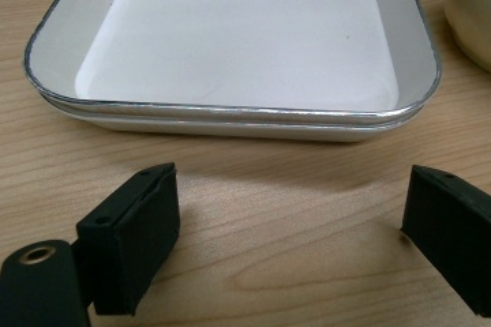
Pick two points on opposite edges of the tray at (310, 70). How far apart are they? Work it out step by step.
Physical size ≈ 14.6 cm
Opposite edges: (26, 70), (439, 70)
Apparent size = 439 − 26 = 413 px
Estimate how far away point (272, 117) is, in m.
0.096
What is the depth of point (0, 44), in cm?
14.3
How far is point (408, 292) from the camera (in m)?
0.095
